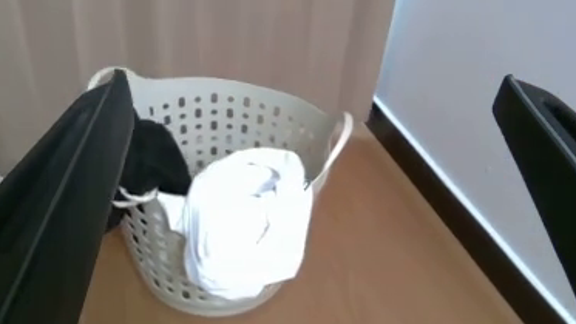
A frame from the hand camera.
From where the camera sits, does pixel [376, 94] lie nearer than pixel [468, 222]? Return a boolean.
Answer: false
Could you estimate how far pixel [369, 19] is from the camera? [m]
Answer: Maybe 1.29 m.
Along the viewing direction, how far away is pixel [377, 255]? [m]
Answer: Maybe 1.16 m.
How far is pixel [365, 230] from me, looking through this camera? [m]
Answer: Roughly 1.22 m from the viewpoint.
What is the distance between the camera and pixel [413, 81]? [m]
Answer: The depth is 1.29 m.
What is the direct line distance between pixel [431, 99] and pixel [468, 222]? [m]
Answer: Close to 0.31 m.
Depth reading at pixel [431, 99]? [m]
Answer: Close to 1.24 m.
